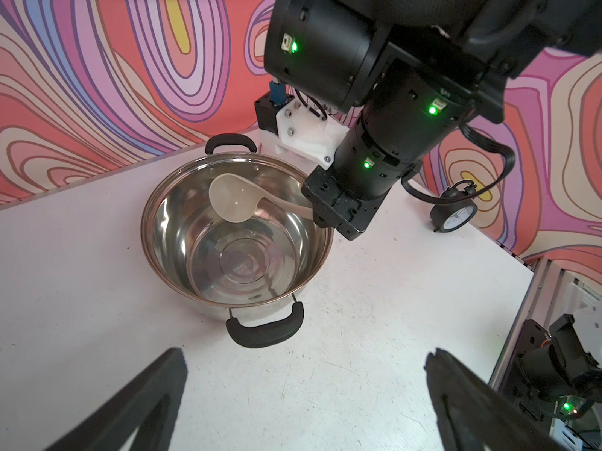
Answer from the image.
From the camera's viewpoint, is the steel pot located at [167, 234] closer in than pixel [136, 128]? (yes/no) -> yes
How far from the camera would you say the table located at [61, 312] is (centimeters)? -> 35.9 cm
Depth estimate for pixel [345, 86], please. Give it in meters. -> 0.142 m
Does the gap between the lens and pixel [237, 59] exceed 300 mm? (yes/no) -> yes
